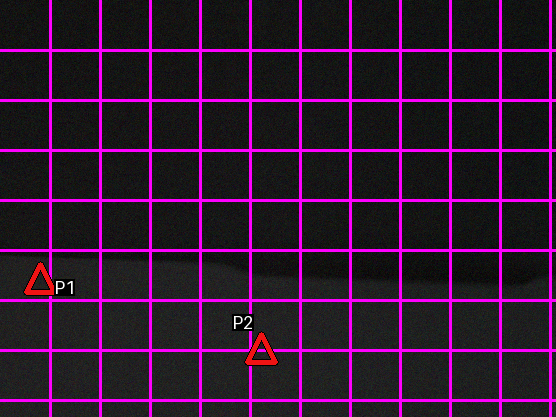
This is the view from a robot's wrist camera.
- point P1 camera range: 523 mm.
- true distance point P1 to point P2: 232 mm.
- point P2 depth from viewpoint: 465 mm.
